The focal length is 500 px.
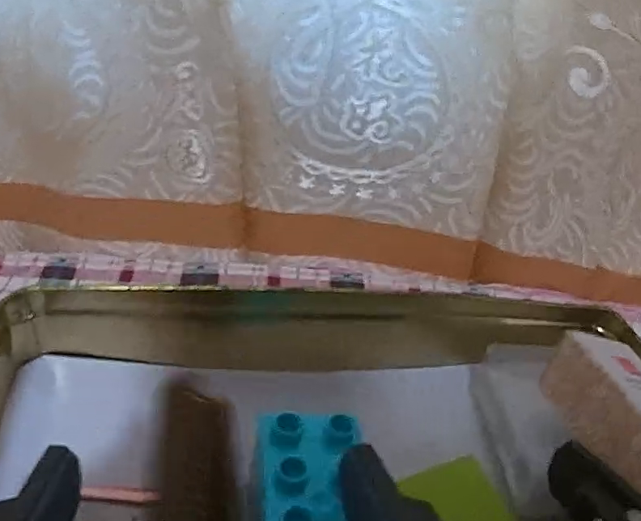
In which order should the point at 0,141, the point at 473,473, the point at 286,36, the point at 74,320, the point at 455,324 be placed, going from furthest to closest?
the point at 0,141 > the point at 286,36 > the point at 455,324 > the point at 74,320 > the point at 473,473

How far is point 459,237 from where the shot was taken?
1.010 ft

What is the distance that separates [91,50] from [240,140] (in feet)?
0.315

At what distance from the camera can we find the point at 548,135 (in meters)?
0.274

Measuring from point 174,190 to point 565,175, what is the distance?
0.242 metres

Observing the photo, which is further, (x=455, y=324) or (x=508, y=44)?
(x=508, y=44)

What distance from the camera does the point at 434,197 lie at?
29.1cm

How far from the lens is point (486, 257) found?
32.1 cm

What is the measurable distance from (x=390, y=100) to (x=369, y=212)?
0.071 metres

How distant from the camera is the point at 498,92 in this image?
0.834 feet

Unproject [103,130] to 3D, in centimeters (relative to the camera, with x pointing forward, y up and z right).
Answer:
(25.3, 7.6, -11.8)

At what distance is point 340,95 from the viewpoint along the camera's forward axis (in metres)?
0.254

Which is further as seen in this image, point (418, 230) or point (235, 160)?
point (418, 230)

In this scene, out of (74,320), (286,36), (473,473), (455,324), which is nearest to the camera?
(473,473)

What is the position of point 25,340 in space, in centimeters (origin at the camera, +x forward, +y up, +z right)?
(16.5, -2.9, -11.3)

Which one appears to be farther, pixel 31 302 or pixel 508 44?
pixel 508 44

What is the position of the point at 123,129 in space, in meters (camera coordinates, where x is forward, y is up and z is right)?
(0.253, 0.076, -0.105)

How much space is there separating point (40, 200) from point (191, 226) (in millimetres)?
103

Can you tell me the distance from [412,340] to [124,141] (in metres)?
0.186

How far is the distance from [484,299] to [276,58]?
15.6 cm

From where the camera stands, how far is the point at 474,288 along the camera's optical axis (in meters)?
0.324

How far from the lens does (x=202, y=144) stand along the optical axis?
0.264m

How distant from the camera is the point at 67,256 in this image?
0.908ft
